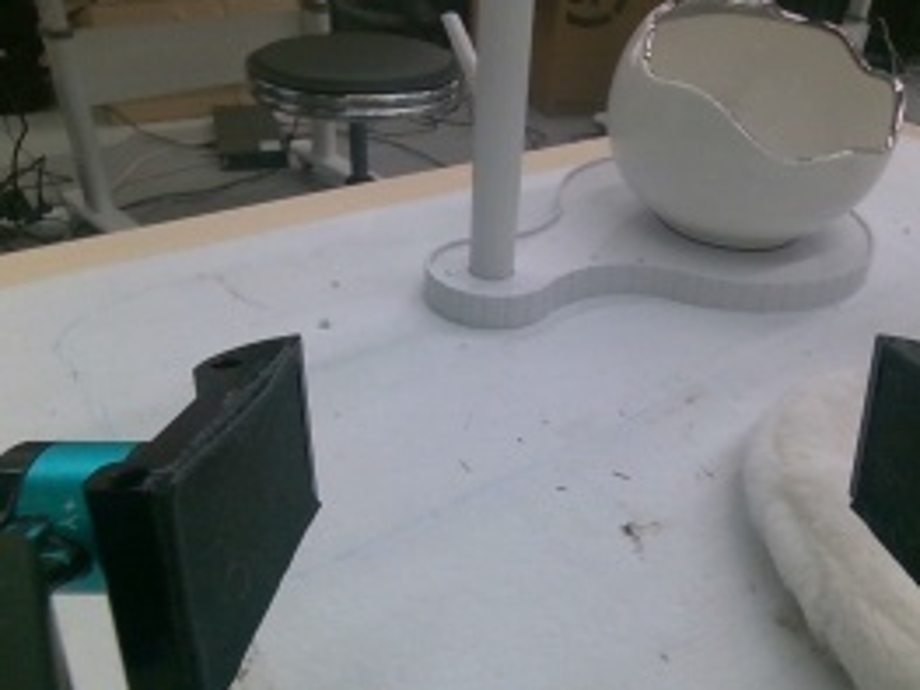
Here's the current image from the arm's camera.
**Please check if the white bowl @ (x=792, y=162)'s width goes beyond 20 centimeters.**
no

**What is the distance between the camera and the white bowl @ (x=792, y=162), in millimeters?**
about 318 millimeters

